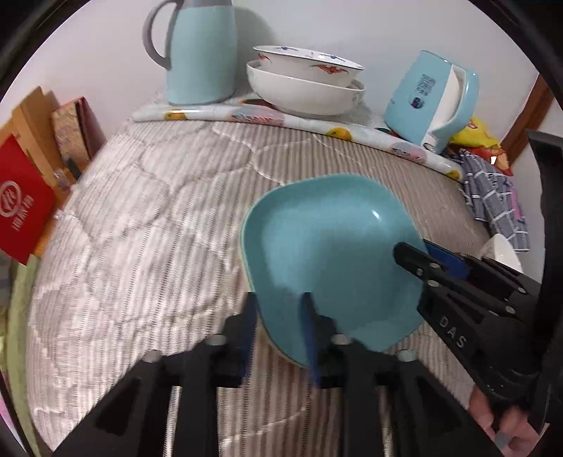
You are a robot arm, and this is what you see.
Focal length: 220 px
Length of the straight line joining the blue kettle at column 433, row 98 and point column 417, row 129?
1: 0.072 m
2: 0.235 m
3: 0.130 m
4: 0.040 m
1
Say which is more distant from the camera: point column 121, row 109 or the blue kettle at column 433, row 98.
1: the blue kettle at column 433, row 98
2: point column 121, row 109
2
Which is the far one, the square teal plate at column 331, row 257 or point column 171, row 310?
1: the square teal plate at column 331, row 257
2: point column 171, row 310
1
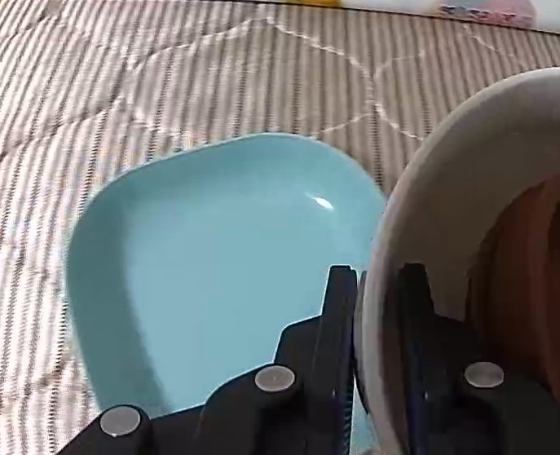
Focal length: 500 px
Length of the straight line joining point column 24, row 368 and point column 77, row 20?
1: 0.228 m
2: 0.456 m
1
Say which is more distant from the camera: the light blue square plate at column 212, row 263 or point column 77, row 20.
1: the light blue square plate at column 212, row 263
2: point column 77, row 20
2
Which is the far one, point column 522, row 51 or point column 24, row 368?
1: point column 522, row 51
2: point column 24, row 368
1
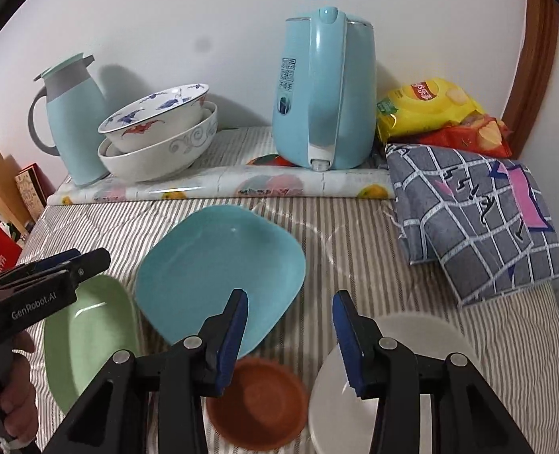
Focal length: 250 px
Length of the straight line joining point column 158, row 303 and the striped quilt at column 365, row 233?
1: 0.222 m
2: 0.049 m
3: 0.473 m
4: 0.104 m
1
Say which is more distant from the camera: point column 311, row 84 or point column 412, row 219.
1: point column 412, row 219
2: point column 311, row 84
1
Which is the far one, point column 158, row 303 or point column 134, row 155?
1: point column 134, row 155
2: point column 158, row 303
1
